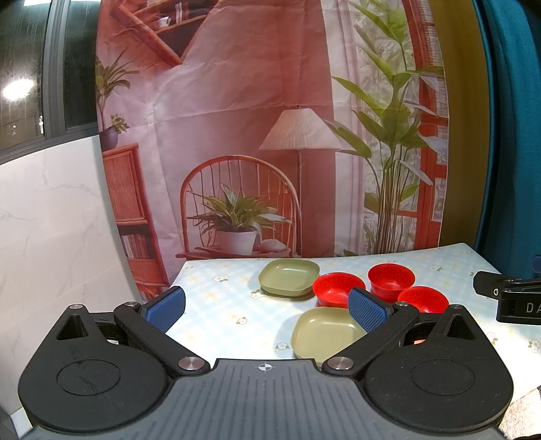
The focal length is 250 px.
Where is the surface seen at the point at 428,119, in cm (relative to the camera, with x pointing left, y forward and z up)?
(-50.9, 61.6, 34.3)

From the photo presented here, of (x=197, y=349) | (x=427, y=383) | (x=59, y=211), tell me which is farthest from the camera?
(x=59, y=211)

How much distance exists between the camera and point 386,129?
2.165 ft

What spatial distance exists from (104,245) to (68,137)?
0.558 m

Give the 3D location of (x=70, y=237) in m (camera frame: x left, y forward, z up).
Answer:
(0.845, 0.855, -0.036)

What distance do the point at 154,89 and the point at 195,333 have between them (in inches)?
30.10

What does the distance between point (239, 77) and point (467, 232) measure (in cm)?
101.1

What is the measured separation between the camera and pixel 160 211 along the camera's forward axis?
2.876 ft

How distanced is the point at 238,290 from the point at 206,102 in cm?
56.9

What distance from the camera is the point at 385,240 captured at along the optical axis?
0.792 m

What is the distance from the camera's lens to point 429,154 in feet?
2.161

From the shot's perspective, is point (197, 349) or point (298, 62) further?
point (298, 62)

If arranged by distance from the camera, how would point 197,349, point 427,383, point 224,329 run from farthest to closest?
point 224,329 > point 197,349 > point 427,383

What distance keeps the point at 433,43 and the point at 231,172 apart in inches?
32.26

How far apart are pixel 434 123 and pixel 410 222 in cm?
34.0

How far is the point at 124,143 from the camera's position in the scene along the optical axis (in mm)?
788

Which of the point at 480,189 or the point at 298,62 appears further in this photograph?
the point at 480,189

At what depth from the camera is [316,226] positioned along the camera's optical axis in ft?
2.685

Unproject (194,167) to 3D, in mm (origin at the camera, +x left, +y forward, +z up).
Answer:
(236, 796, 202)

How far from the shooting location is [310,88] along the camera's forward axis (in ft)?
2.134

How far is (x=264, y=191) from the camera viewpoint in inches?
31.30

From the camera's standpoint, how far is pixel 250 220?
839 mm

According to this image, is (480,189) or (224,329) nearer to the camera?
(224,329)
